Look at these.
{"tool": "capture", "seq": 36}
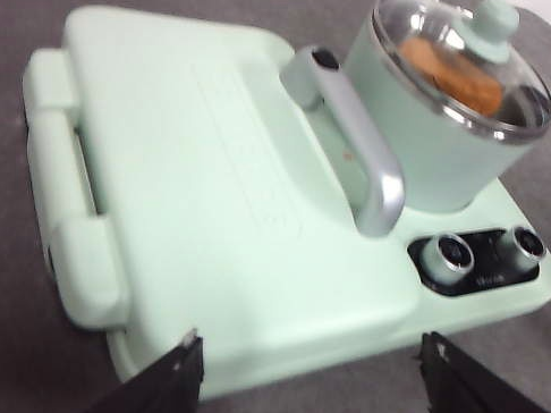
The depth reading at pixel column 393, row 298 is 284 mm.
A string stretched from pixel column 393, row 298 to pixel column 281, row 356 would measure 72 mm.
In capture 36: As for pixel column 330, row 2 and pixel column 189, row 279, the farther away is pixel column 330, row 2.
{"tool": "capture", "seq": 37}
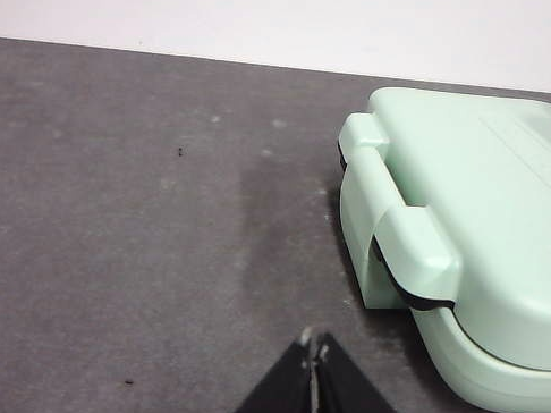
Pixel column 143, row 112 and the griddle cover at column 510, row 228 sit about 381 mm from each other.
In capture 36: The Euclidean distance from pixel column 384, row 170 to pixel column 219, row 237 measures 100 mm.
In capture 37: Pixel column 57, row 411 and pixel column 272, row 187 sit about 233 mm from each other.
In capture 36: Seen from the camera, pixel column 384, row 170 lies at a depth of 290 mm.
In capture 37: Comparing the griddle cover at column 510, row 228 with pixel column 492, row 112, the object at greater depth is pixel column 492, row 112.
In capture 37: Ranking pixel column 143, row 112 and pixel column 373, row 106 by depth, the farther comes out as pixel column 143, row 112.
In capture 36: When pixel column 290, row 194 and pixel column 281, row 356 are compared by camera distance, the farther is pixel column 290, row 194.
